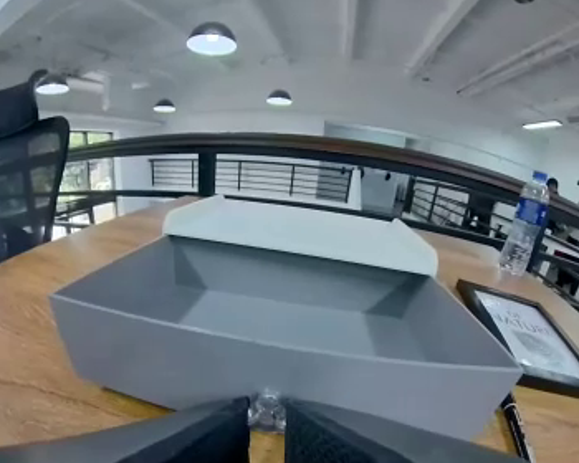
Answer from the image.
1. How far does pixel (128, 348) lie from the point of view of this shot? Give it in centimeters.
10.2 centimetres, roughly.
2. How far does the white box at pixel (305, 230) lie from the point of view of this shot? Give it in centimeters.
22.3 centimetres, roughly.
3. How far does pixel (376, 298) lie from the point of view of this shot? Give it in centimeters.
20.7 centimetres, roughly.
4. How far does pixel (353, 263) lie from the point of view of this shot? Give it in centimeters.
20.4 centimetres, roughly.
